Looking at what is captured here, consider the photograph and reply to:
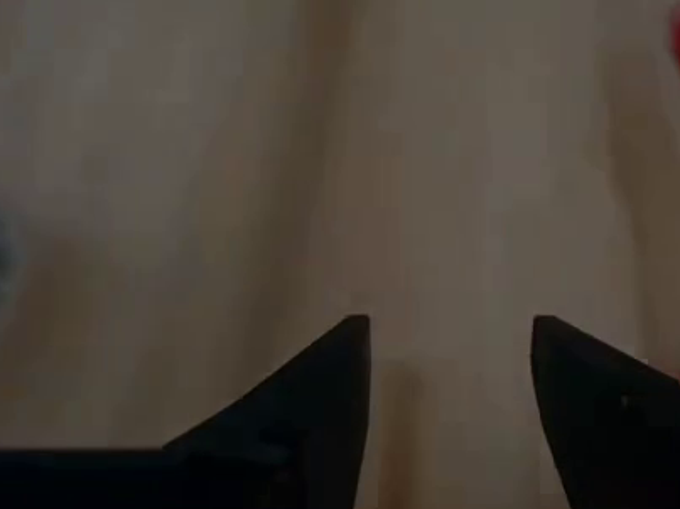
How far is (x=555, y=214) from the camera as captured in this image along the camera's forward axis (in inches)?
7.48

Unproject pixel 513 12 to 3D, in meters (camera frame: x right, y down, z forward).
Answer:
(0.078, -0.109, 0.236)

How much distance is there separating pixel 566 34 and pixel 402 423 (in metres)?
0.176

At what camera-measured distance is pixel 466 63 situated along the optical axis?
23.0 cm

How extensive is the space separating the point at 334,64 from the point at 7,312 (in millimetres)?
165

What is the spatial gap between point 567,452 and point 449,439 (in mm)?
86

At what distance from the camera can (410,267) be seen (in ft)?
0.640

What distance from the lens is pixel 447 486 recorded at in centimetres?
16.2

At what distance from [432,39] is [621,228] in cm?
11.9

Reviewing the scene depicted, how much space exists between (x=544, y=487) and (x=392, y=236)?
0.098 m

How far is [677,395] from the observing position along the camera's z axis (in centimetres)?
6.7

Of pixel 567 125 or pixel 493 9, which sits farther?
pixel 493 9

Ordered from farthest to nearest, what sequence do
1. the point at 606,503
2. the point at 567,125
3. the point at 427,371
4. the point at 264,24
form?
1. the point at 264,24
2. the point at 567,125
3. the point at 427,371
4. the point at 606,503

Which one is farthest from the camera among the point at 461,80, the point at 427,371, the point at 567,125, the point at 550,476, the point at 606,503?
the point at 461,80

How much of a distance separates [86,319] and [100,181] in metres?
0.063

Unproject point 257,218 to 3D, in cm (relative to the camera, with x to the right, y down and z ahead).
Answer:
(-3.1, -1.4, 22.0)

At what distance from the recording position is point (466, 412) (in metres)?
0.169

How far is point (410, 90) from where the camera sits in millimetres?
230

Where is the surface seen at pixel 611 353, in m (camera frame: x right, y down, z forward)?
(0.044, 0.016, 0.084)

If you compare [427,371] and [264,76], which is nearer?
[427,371]

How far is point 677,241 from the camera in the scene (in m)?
0.175

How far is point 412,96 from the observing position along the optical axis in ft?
0.749

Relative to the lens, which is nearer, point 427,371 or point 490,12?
point 427,371
